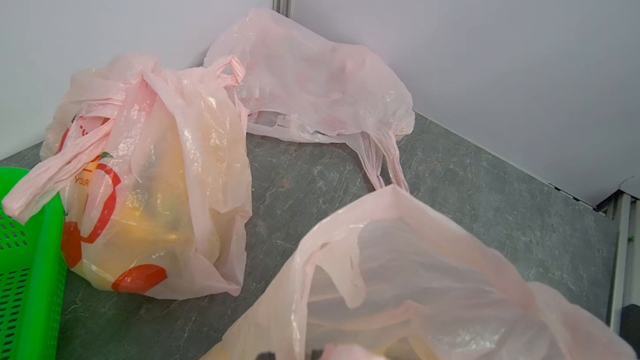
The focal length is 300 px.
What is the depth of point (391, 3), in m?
0.557
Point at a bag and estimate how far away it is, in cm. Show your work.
Pixel: (146, 166)
Edges: (123, 291), (134, 55)
Size in pixels = sqrt((134 - 123)**2 + (291 - 55)**2) = 236 px
Real size ~ 21.6 cm
Distance from the camera = focal length * real size / size in pixels = 300 * 21.6 / 236 = 27.5 cm
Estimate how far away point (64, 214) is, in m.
0.263
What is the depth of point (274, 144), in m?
0.472
